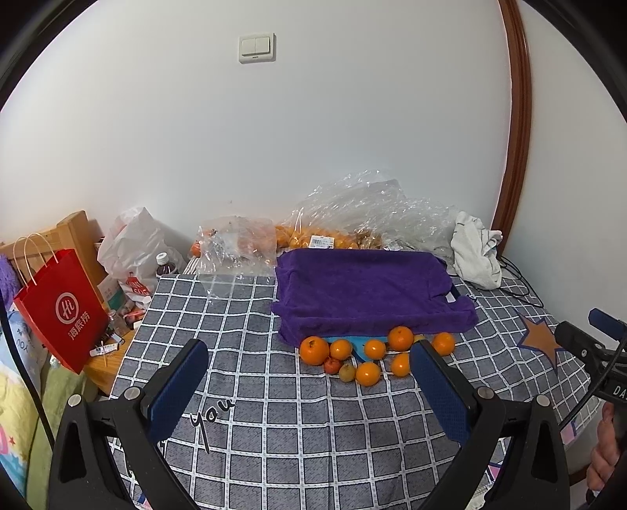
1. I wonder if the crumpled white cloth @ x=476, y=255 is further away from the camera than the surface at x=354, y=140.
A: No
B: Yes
A
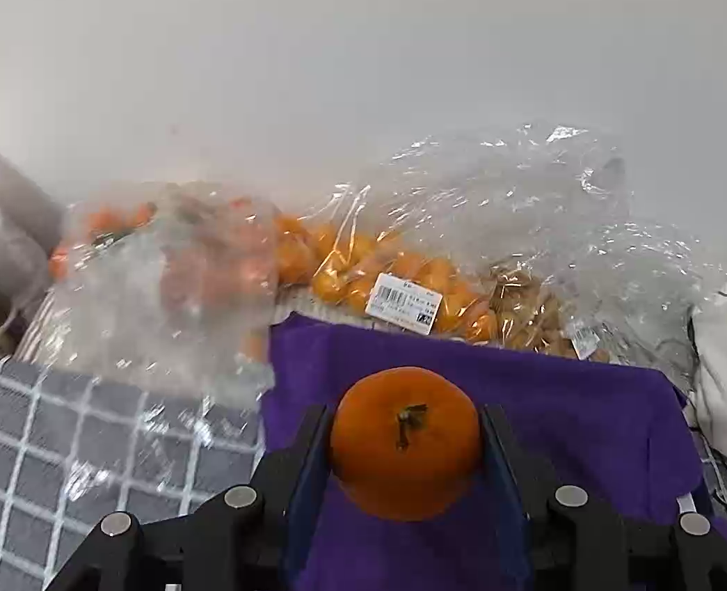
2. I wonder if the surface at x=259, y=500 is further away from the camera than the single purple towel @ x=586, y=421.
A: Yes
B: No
B
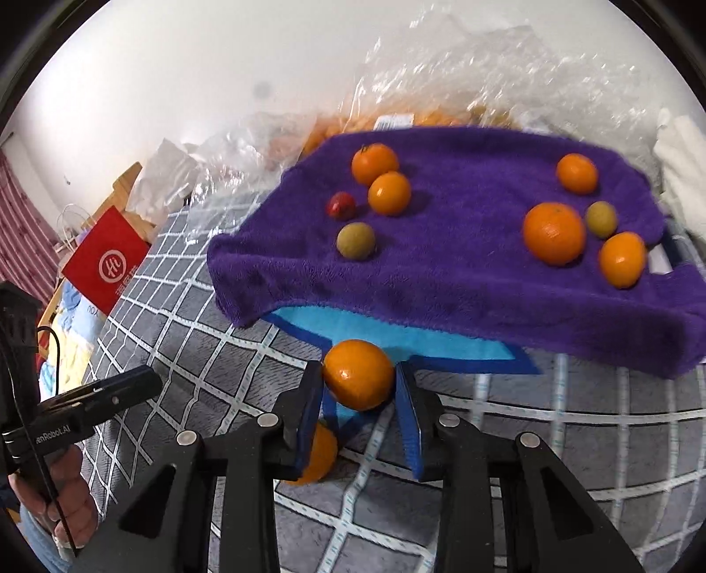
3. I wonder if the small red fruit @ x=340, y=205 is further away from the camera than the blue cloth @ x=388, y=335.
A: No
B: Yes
B
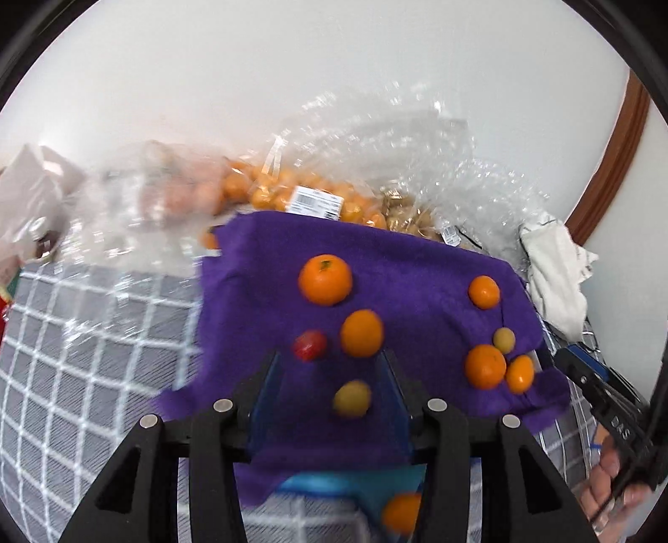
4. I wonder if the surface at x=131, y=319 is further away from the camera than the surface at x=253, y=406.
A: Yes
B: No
A
